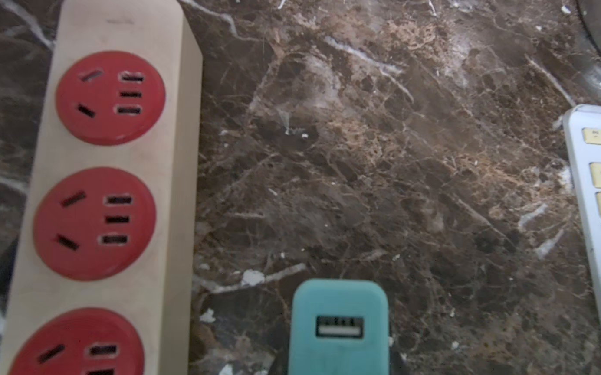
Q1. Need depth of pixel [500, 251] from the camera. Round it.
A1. 14 centimeters from the camera.

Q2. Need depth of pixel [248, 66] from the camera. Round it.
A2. 16 centimeters from the camera.

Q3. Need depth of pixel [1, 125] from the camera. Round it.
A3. 15 centimeters from the camera.

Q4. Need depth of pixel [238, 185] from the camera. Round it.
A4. 14 centimeters from the camera.

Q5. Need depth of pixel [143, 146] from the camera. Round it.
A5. 12 centimeters from the camera.

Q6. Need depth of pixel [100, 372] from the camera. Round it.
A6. 10 centimeters from the camera.

